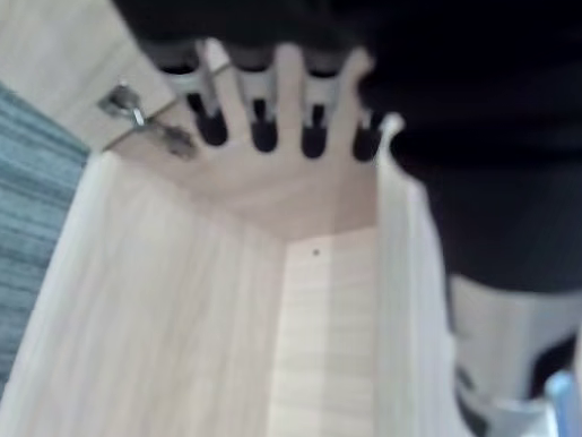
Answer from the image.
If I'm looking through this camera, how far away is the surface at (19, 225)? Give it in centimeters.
43.4
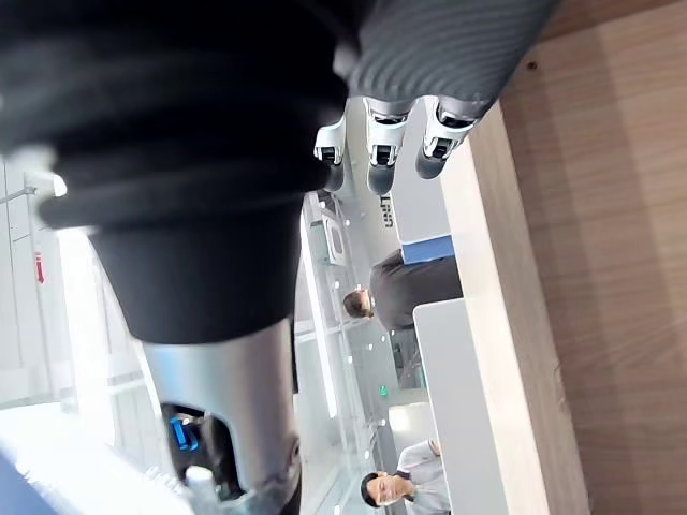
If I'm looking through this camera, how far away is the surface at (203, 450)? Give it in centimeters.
6.4
